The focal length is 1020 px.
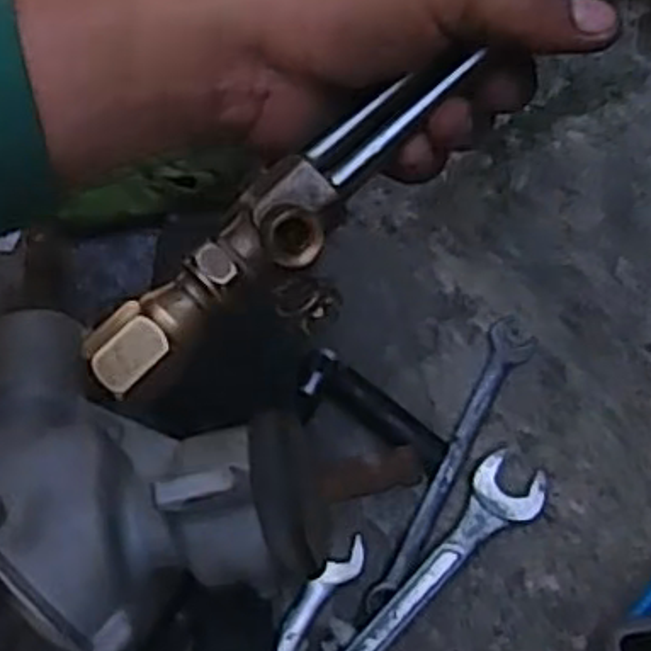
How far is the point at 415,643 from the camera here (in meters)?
0.506

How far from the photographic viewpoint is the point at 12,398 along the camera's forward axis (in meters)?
0.441

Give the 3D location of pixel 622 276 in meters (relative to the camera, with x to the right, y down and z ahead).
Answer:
(0.151, -0.026, 0.527)

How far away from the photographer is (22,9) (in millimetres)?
289

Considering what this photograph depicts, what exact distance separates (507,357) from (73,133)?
0.304 metres

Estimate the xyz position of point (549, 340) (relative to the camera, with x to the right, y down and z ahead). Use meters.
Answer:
(0.116, 0.006, 0.539)

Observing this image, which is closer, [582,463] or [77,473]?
[77,473]

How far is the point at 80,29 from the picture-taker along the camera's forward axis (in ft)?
0.954

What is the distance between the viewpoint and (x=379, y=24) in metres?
0.296

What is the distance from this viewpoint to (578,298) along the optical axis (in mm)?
532

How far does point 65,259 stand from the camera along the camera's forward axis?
0.538m

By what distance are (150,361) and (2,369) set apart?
16.8 cm

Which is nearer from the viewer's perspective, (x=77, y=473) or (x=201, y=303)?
(x=201, y=303)

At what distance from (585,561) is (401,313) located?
14.8 cm

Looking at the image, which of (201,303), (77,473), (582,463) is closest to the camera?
(201,303)

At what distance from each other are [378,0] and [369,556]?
304 millimetres

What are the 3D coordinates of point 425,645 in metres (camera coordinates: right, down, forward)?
(0.046, 0.148, 0.505)

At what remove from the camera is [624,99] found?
0.565 metres

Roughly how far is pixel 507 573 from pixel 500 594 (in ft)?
0.033

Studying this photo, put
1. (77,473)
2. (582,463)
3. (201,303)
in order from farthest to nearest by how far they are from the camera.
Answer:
(582,463) → (77,473) → (201,303)

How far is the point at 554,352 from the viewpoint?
0.538 meters

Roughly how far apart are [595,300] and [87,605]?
0.950 feet
